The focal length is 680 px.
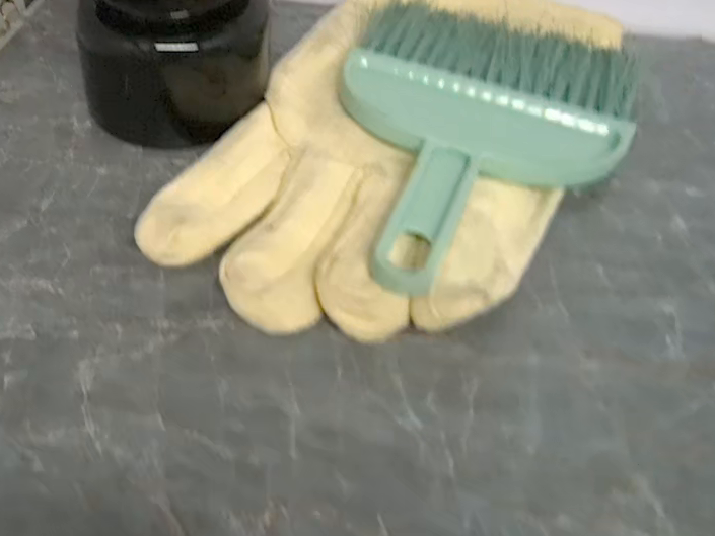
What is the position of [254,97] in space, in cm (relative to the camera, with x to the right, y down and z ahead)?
(-4.8, -7.4, 31.6)

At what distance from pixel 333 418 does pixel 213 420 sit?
0.038 metres

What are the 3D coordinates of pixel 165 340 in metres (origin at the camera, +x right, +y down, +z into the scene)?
(-0.067, 0.024, 0.234)

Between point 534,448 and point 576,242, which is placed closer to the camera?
point 534,448

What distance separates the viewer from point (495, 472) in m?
0.226

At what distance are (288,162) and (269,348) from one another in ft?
0.289

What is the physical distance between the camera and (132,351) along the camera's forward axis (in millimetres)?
229

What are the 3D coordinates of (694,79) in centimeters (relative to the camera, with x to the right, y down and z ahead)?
(14.9, -8.5, 38.6)

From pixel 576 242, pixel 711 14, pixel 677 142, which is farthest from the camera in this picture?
pixel 711 14

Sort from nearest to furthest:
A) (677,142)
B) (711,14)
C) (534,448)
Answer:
(534,448) → (677,142) → (711,14)

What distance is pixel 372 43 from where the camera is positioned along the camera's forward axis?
34.6 cm

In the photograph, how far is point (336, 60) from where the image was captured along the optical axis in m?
0.345

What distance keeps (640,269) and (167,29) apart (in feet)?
0.644

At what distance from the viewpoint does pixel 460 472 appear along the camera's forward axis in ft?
0.734

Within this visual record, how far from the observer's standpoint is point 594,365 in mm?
259

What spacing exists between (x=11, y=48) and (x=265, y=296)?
230 millimetres

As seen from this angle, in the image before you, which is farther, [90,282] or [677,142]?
[677,142]

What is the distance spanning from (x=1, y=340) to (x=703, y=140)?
305 mm

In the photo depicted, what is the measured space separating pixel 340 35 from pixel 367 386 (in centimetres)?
19.0

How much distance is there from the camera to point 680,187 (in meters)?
0.329

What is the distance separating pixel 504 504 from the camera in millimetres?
220

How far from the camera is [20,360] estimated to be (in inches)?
8.58

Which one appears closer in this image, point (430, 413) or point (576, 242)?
point (430, 413)
